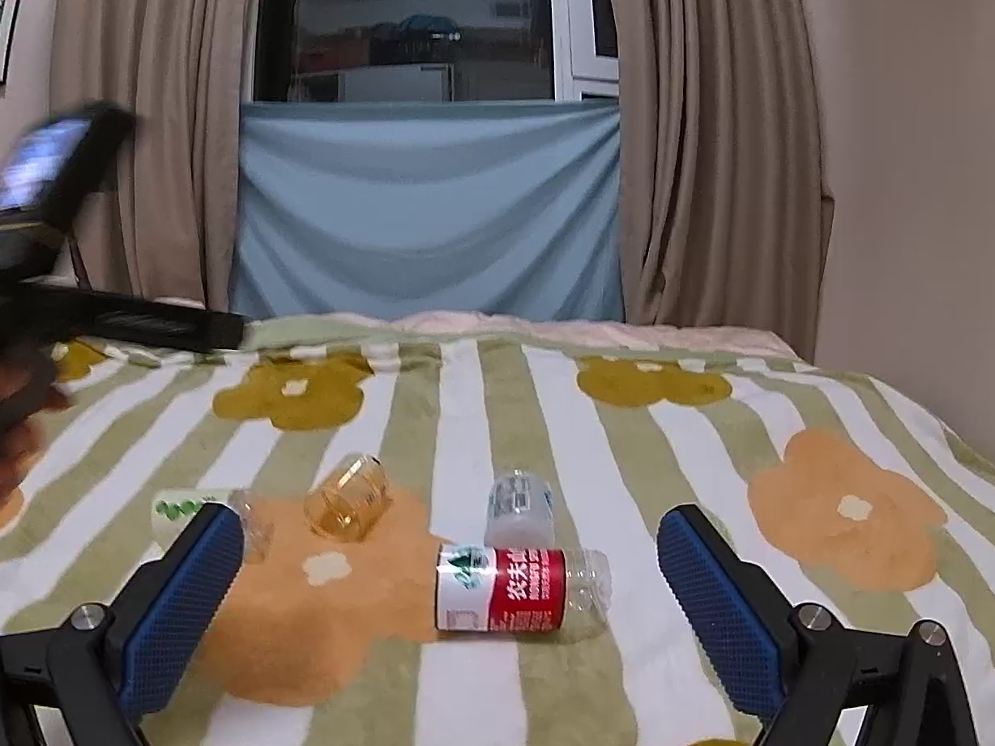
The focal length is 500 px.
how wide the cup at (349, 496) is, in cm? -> ~6.5 centimetres
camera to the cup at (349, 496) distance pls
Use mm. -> ~446 millimetres
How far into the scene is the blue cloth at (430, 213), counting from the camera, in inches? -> ~49.1 inches
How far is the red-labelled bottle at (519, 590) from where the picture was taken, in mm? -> ~309 millimetres
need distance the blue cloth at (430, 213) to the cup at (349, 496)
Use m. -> ~0.956 metres
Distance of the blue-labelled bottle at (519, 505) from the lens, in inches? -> ~15.7 inches
